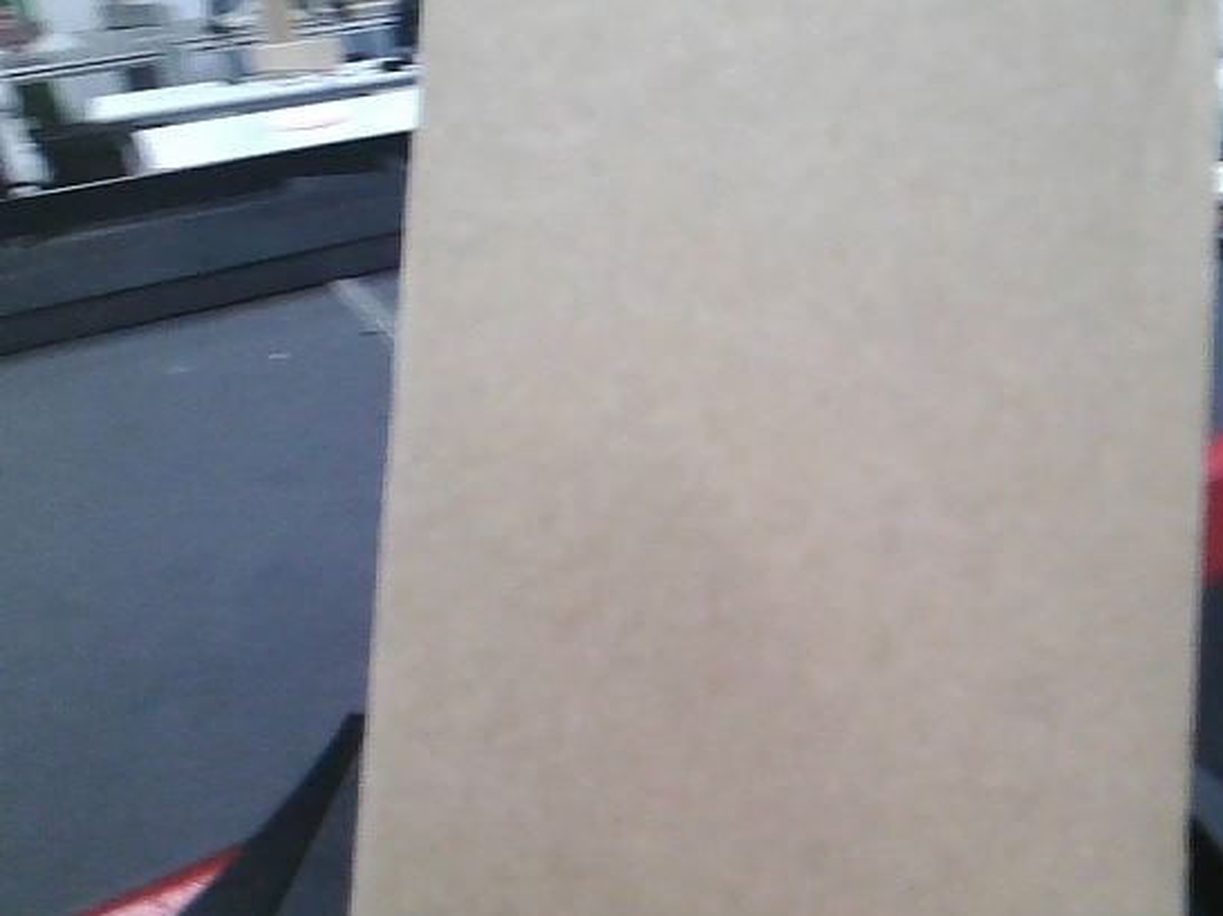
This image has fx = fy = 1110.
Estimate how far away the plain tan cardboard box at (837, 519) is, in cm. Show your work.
Real size ≈ 5.6 cm
Edge pixels: (387, 498), (1199, 537)
Size in pixels = √((1199 − 387)² + (537 − 498)²) = 813 px
Depth = focal length × real size / size in pixels = 1110 × 5.6 / 813 = 7.6 cm
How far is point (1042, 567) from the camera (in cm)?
7.6
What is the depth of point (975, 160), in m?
0.08
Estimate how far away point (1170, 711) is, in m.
0.07
